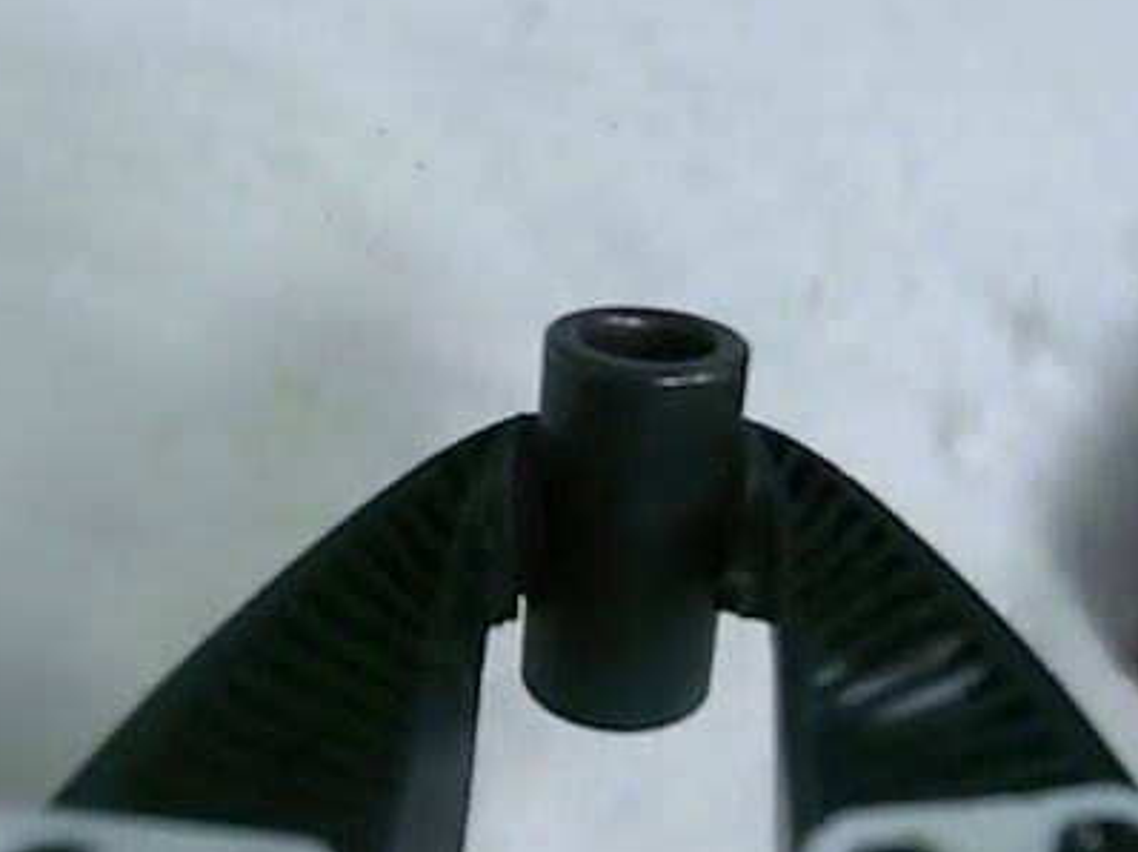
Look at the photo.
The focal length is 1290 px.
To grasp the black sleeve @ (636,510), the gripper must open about 2.0 centimeters.
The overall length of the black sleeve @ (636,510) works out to 4.1 centimeters.
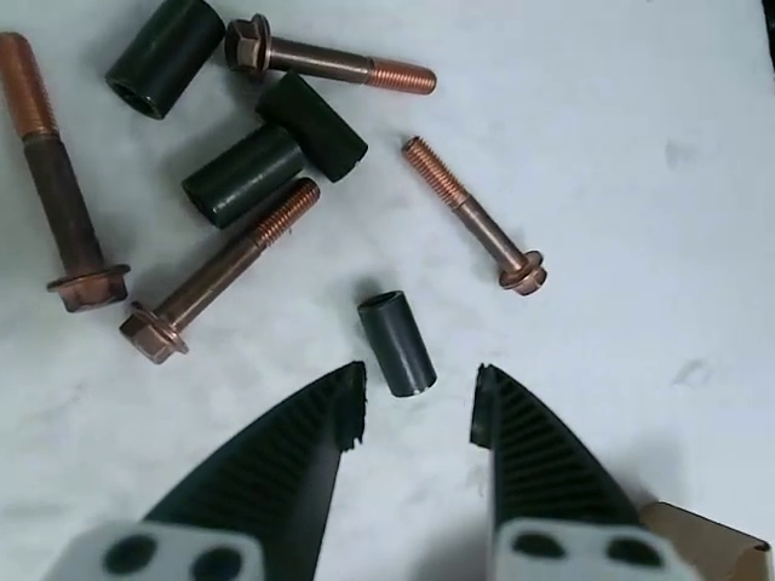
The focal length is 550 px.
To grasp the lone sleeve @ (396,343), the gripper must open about 1.7 centimeters.
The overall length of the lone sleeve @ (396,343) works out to 3.6 centimeters.
